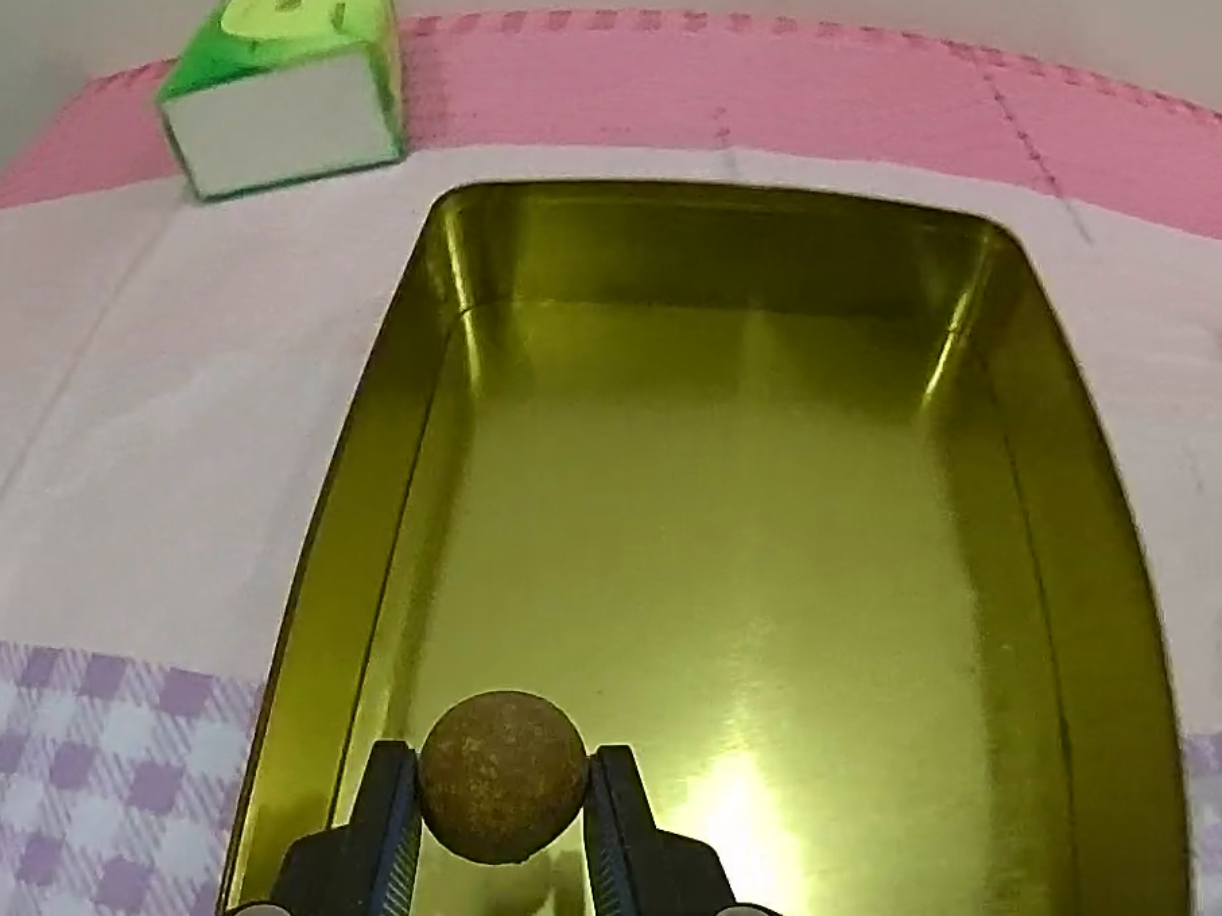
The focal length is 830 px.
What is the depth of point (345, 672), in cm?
18.5
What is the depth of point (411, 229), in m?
0.30
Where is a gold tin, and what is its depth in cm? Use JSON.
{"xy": [1087, 447], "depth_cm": 16.1}
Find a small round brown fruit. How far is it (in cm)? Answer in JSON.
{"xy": [501, 777], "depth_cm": 10.9}
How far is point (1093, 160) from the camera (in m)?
0.29
